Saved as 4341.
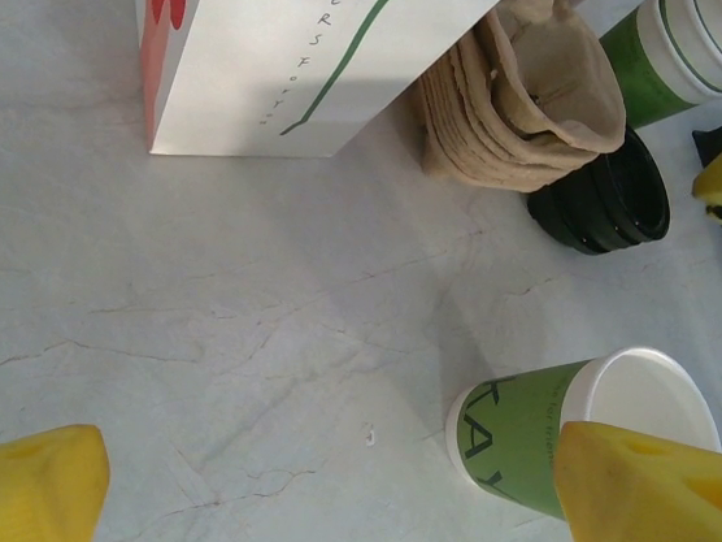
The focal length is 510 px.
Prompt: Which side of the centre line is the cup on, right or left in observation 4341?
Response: right

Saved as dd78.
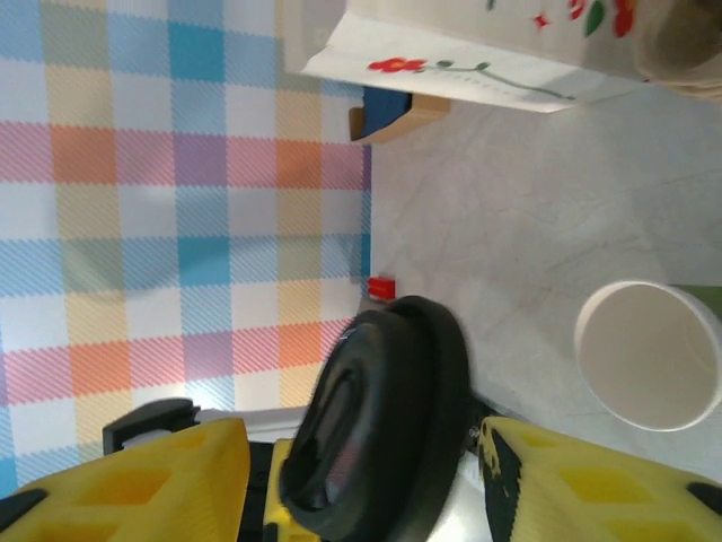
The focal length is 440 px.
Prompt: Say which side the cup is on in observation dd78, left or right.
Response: right

